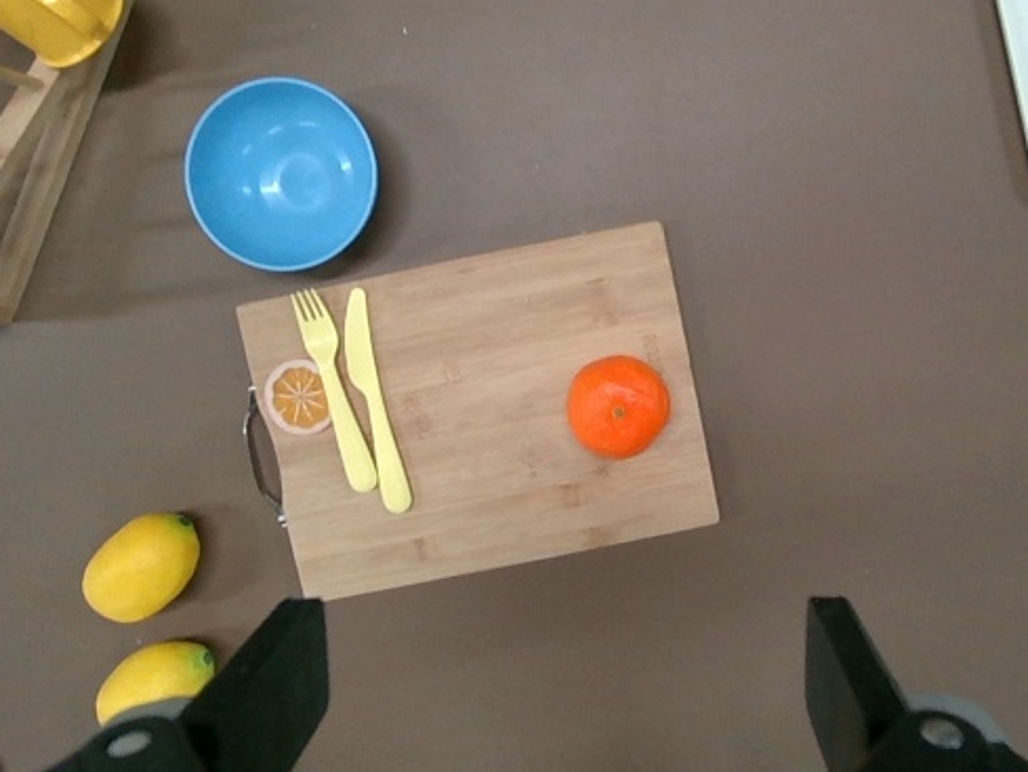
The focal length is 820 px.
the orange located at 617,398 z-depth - 564 millimetres
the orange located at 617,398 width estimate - 71 millimetres
